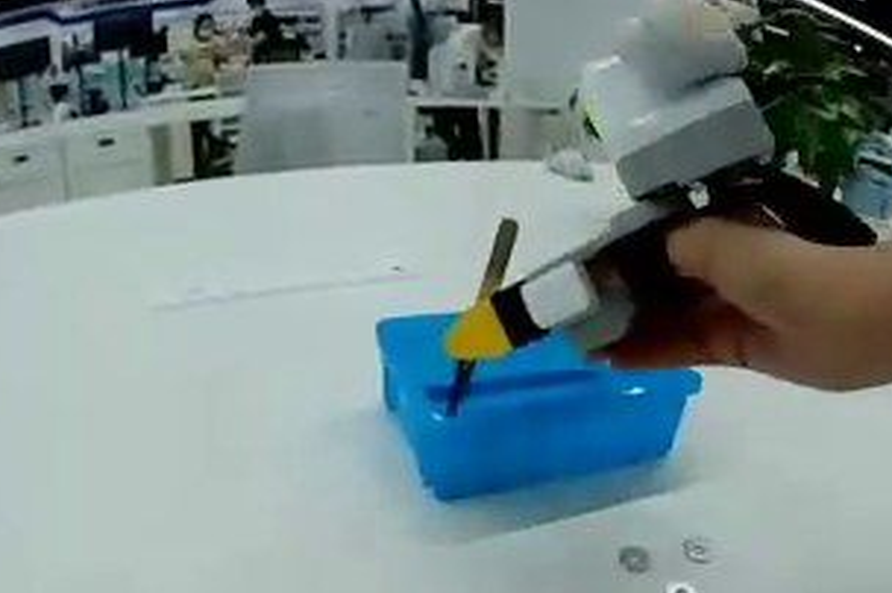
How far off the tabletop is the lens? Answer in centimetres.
Approximately 21.9 cm
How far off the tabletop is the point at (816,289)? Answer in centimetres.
Approximately 15.5 cm
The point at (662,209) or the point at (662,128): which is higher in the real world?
The point at (662,128)
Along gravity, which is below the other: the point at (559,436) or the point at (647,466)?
The point at (647,466)
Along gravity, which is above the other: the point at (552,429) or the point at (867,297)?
The point at (867,297)
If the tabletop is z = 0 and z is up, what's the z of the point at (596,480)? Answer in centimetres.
Approximately 0.0 cm
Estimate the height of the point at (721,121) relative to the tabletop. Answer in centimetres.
Approximately 20.3 cm
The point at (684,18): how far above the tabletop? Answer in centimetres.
Approximately 24.1 cm
